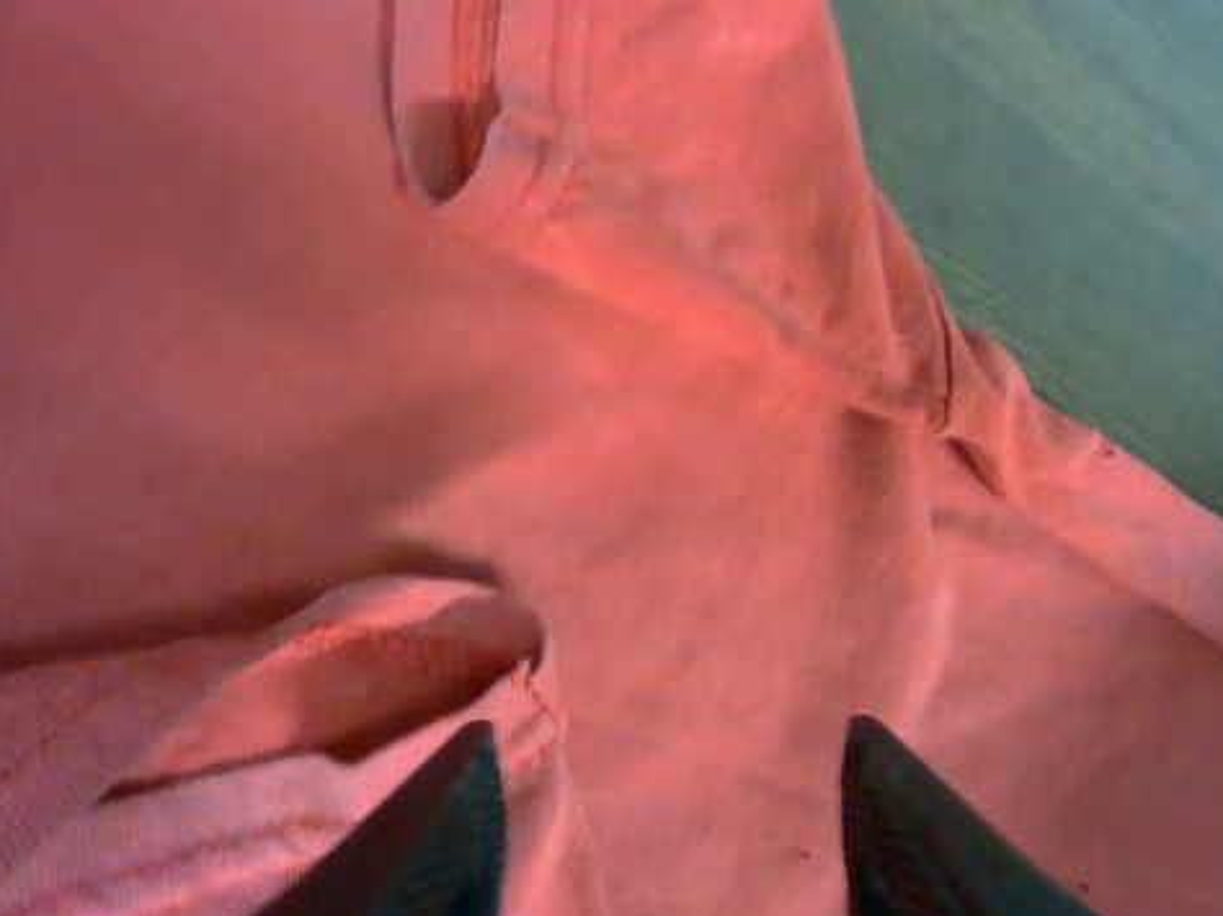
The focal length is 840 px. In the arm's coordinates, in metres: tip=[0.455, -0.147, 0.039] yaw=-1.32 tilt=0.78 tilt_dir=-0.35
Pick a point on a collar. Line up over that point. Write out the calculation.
Collar: at (457, 107)
Spot straight below the gripper: (522, 712)
Error right in the image ≈ -0.017 m
Error up in the image ≈ 0.104 m
Image right, in the arm's axes = (cos(yaw), sin(yaw)) = (cos(-1.32), sin(-1.32)) = (0.248, -0.969)
Image up, in the arm's axes = (-sin(yaw), cos(yaw)) = (0.969, 0.248)
Move = error right × image right + error up × image up = -0.017 × (0.248, -0.969) + 0.104 × (0.969, 0.248) = (0.097, 0.042) m
Target = tip + move = (0.455, -0.147) + (0.097, 0.042) = (0.552, -0.105) m
Distance to move = √(0.097² + 0.042²) = 0.106 m
Lined up before moving (within 0.02 m)? 0.106 ≥ 0.02, so no
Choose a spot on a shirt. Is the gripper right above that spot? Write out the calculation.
Shirt: at (703, 491)
Spot straight below the gripper: (522, 712)
Error right in the image ≈ 0.035 m
Error up in the image ≈ 0.041 m
Image right, in the arm's axes = (cos(yaw), sin(yaw)) = (cos(-1.32), sin(-1.32)) = (0.248, -0.969)
Image up, in the arm's axes = (-sin(yaw), cos(yaw)) = (0.969, 0.248)
Move = error right × image right + error up × image up = 0.035 × (0.248, -0.969) + 0.041 × (0.969, 0.248) = (0.048, -0.024) m
Target = tip + move = (0.455, -0.147) + (0.048, -0.024) = (0.503, -0.171) m
Distance to move = √(0.048² + (-0.024)²) = 0.054 m
Lined up (within 0.02 m)? 0.054 ≥ 0.02, so no
